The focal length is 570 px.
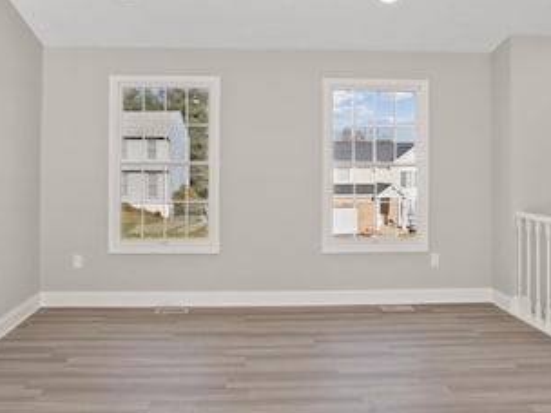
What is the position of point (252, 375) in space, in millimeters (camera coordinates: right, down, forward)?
(-131, 988, 3508)

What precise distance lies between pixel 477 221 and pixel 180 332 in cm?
287

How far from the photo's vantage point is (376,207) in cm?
539

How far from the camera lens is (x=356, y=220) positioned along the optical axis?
5.40m

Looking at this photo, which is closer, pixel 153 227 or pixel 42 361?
pixel 42 361

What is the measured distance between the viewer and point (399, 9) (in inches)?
177

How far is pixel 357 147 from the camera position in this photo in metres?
5.34

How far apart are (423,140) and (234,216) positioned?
6.19 ft

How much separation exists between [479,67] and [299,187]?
2.04 metres

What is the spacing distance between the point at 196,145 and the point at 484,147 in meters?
2.69

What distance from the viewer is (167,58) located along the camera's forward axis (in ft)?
16.8

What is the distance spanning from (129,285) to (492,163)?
3513 millimetres

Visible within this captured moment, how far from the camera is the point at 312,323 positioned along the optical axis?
4696 mm

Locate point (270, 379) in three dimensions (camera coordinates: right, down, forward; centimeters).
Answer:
(-2, 99, 345)

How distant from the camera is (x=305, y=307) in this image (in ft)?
17.2

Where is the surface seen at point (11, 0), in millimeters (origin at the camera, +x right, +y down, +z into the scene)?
(-2025, -1585, 4292)

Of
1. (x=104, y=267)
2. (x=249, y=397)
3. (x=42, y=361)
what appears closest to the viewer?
(x=249, y=397)

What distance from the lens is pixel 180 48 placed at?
5092 mm

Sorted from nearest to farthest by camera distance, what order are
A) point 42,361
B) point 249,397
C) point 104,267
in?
point 249,397, point 42,361, point 104,267

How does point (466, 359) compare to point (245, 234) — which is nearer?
point (466, 359)

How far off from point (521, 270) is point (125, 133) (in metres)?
3.68

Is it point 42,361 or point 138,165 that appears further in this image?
point 138,165

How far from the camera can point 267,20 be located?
465cm
